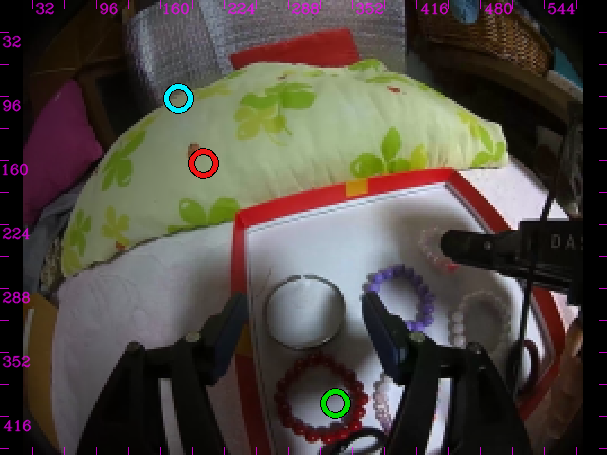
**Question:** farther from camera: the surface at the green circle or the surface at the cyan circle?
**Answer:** the surface at the cyan circle

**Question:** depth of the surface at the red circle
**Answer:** about 20.3 cm

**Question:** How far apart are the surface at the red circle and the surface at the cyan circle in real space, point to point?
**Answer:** about 18.9 cm

